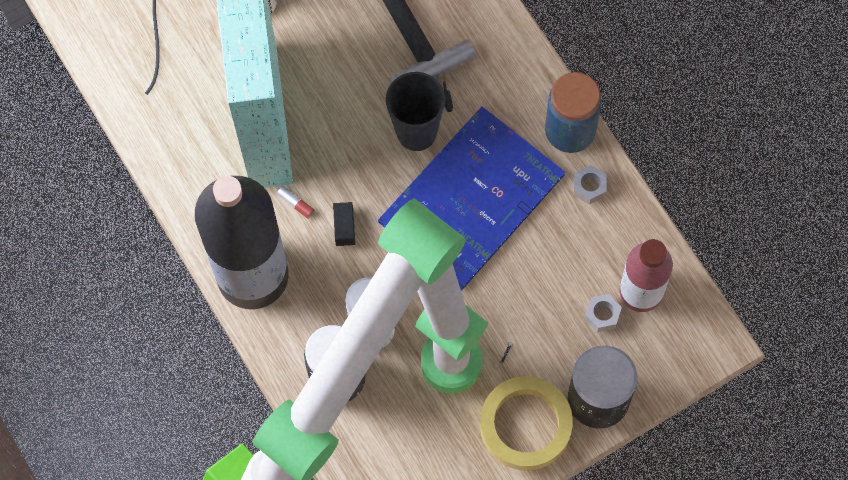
The range from the camera to the surface at <21, 271> is 321 centimeters.
From the block seen at <344, 224> to the book seen at <482, 188> it is 18 centimeters.
The distance between the lens and the nut seen at <607, 303> is 252 centimeters.
From the camera, the block seen at <344, 224> is more distant than the surface at <222, 460> by 43 centimeters.
